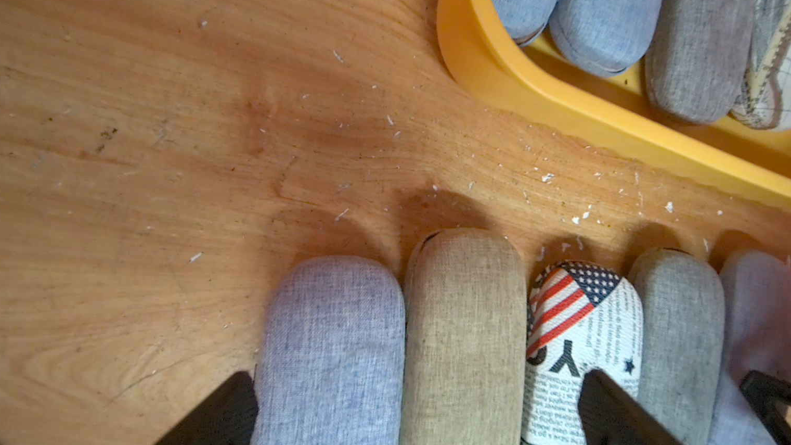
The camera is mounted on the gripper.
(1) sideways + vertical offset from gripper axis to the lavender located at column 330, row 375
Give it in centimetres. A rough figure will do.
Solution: It's 3 cm to the left and 4 cm down in the gripper's frame.
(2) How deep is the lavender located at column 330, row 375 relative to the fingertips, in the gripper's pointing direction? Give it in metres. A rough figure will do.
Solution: The lavender located at column 330, row 375 is 0.03 m ahead.
